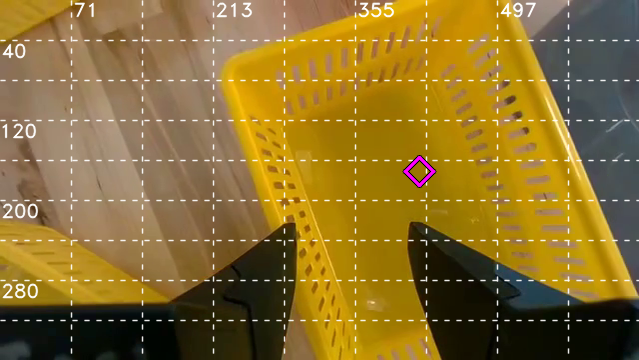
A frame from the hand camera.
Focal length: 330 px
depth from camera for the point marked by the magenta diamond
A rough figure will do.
18cm
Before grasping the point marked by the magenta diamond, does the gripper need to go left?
no
